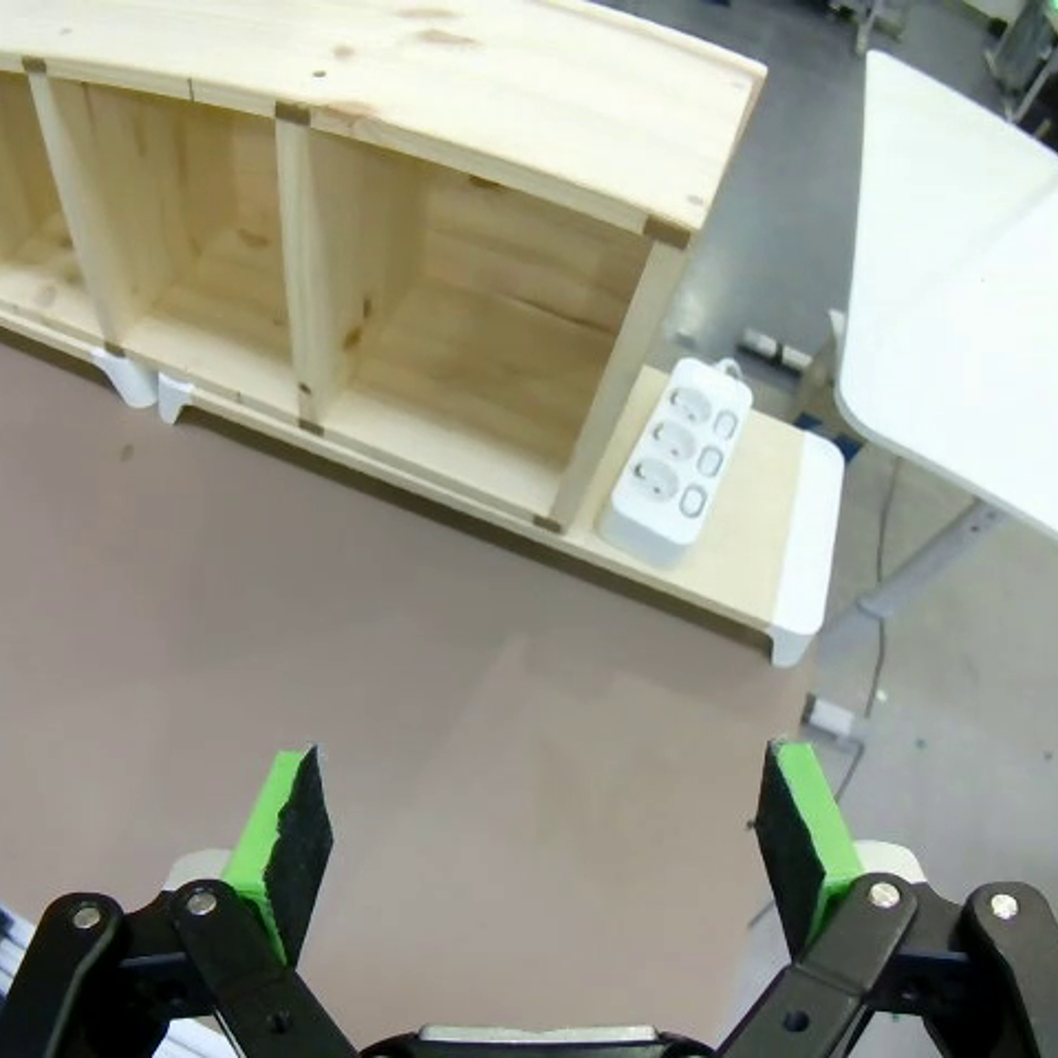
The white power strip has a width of 6.8 cm.
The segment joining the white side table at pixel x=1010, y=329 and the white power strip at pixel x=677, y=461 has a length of 70.5 cm.
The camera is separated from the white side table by 93.6 cm.
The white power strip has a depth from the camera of 58.5 cm.
